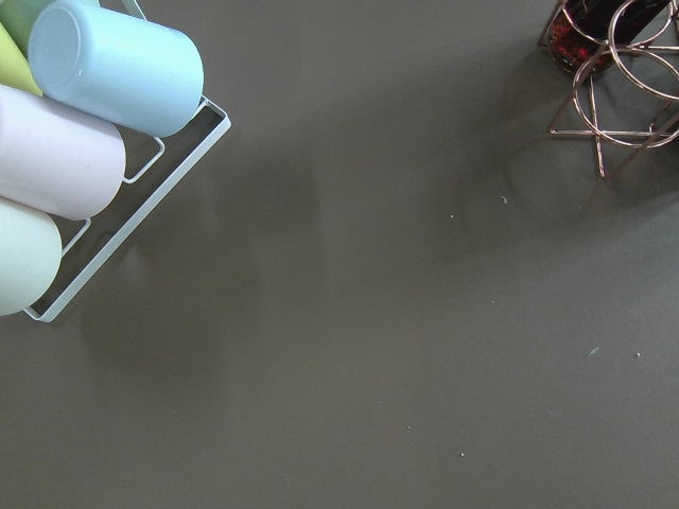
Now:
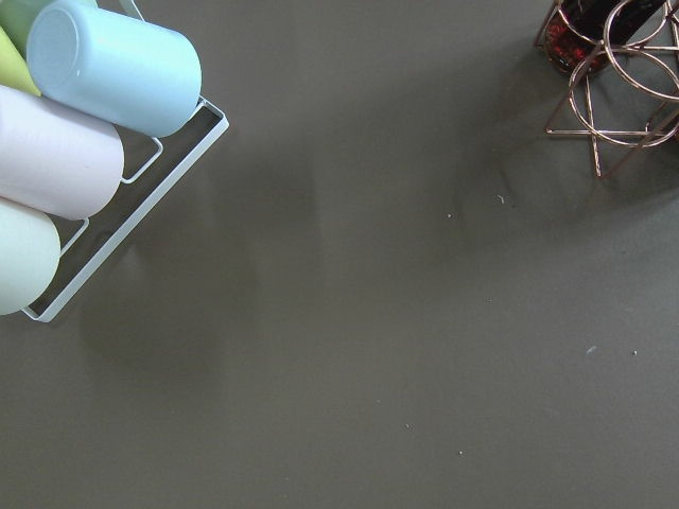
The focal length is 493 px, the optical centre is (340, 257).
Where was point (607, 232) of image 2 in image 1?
[610, 233]
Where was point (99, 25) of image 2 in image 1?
[101, 25]
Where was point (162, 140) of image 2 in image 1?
[164, 140]
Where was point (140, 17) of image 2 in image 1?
[142, 16]
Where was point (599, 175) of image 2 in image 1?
[603, 176]
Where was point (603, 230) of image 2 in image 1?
[606, 231]
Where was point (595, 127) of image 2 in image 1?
[599, 128]
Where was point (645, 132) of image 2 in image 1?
[649, 132]
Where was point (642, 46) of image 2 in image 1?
[647, 45]
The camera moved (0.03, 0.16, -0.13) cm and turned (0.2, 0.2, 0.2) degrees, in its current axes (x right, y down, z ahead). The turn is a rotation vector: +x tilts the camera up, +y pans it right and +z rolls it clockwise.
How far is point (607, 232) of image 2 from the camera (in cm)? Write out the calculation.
Match in image 1: (610, 233)
Lens distortion: small
With the camera's turn undone = (610, 233) rotated by (-0.2, -0.2, -0.2) degrees = (608, 234)
Shift in y = 234 - 232 = 2 px, too small to triangulate
Depth ≈ 40.4 cm
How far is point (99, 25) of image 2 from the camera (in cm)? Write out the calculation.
Match in image 1: (101, 25)
Lens distortion: small
With the camera's turn undone = (101, 25) rotated by (-0.2, -0.2, -0.2) degrees = (98, 28)
Shift in y = 28 - 25 = 3 px, too small to triangulate
Depth ≈ 29.1 cm
